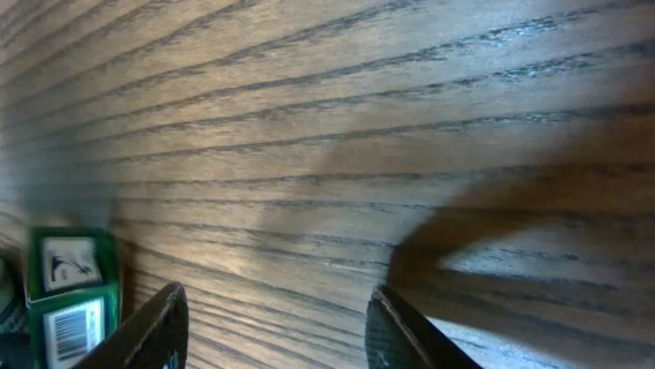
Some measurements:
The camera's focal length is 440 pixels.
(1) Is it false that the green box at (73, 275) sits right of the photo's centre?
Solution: yes
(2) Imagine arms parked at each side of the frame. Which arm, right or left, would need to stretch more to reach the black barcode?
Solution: right
